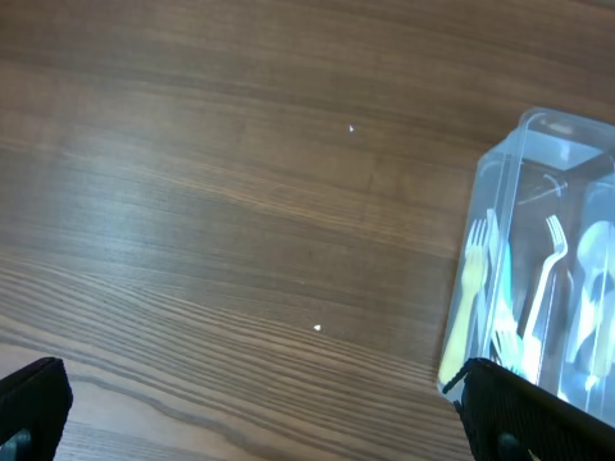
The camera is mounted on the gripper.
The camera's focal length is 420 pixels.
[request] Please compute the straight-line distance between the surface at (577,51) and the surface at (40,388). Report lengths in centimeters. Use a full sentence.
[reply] The straight-line distance between the surface at (577,51) and the surface at (40,388) is 68.9 cm.
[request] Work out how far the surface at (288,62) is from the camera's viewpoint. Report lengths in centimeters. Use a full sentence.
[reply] Seen from the camera, the surface at (288,62) lies at a depth of 52.2 cm.
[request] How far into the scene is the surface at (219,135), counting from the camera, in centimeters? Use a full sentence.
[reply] By my estimate, the surface at (219,135) is 49.3 cm from the camera.
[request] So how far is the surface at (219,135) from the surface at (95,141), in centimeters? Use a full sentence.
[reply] The distance separating the surface at (219,135) and the surface at (95,141) is roughly 14.8 cm.
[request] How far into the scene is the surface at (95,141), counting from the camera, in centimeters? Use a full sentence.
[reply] The range from the camera to the surface at (95,141) is 47.3 cm.
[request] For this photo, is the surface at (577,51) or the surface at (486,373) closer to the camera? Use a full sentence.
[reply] Of the surface at (577,51) and the surface at (486,373), the lower depth value goes to the surface at (486,373).
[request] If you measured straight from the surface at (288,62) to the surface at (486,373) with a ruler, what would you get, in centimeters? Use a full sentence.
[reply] The distance of the surface at (288,62) from the surface at (486,373) is about 49.9 cm.
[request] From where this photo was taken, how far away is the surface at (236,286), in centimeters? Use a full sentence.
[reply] The camera depth at the surface at (236,286) is 46.1 cm.
